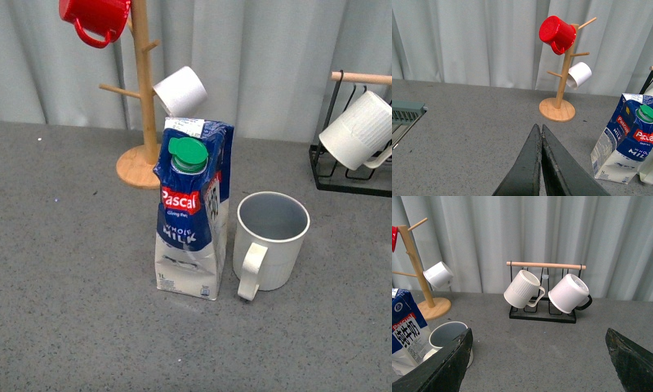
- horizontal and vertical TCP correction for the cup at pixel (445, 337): 194 mm to the left; 209 mm down
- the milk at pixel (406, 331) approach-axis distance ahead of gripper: 154 mm
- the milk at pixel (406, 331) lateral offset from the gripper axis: 229 mm to the left
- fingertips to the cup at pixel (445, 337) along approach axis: 209 mm
